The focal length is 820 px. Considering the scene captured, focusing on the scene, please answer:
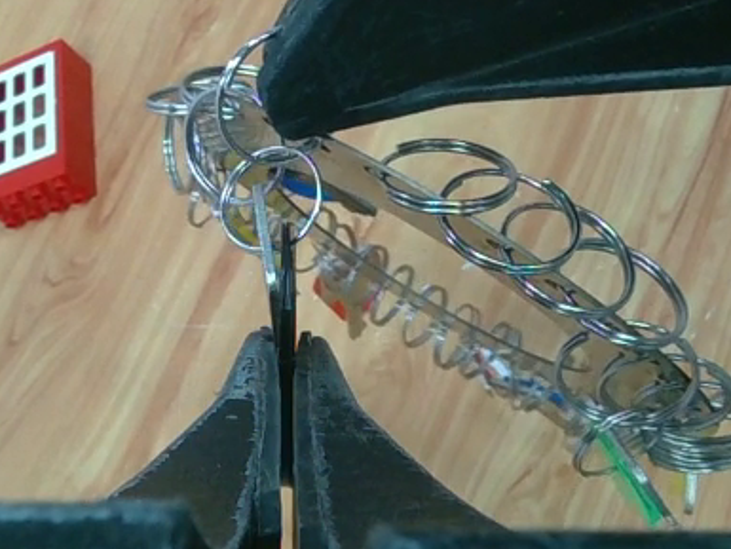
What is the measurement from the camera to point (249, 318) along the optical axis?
409 mm

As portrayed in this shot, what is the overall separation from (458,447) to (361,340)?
0.067 metres

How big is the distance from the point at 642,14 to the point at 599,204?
0.263 meters

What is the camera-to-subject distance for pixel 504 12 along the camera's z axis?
0.377 feet

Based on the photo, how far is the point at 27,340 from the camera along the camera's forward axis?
448 millimetres

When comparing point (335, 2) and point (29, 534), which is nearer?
point (29, 534)

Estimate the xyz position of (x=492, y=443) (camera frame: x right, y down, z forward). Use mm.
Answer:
(53, 71, 353)

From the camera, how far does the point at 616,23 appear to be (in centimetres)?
11.9

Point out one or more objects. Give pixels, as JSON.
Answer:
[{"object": "keyring", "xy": [393, 181]}]

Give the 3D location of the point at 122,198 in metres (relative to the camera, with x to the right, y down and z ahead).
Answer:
(-0.140, -0.044, 0.460)

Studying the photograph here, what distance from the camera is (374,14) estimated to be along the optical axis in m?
0.112

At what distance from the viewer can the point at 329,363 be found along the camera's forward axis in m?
0.129

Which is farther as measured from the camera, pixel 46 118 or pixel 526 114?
pixel 46 118

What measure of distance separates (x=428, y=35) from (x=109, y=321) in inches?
13.98

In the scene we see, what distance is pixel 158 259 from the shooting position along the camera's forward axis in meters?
0.438

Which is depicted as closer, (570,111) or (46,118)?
(570,111)

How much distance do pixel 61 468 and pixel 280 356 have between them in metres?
0.329

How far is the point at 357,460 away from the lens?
0.302ft
